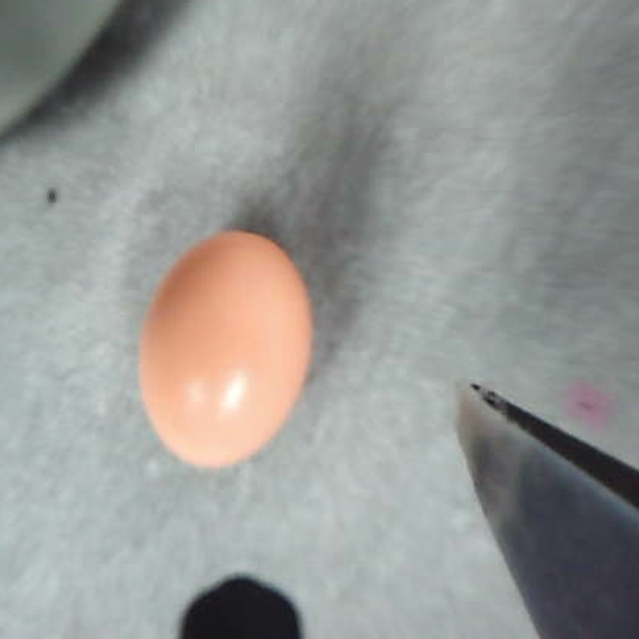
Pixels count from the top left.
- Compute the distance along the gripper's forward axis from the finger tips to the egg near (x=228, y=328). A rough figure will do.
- That'd be 0.03 m.
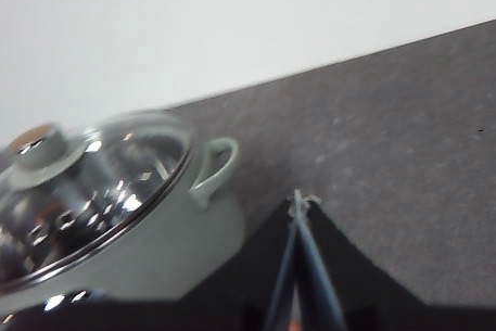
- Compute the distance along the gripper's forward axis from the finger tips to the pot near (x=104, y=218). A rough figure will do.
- That'd be 0.31 m.
